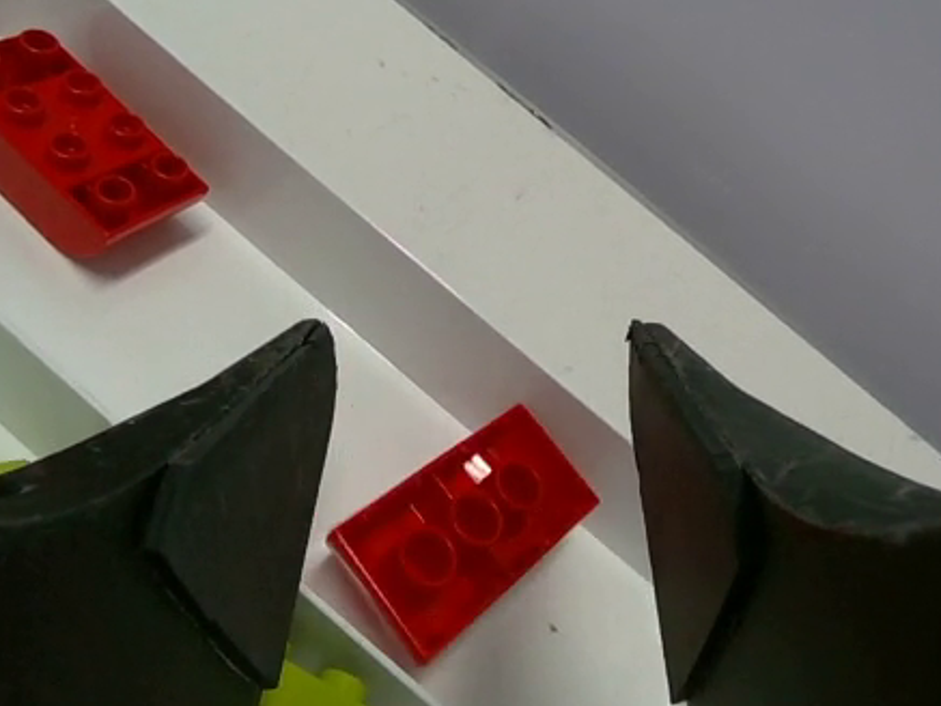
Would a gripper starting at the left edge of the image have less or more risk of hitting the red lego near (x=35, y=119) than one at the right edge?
more
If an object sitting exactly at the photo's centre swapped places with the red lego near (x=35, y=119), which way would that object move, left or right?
left
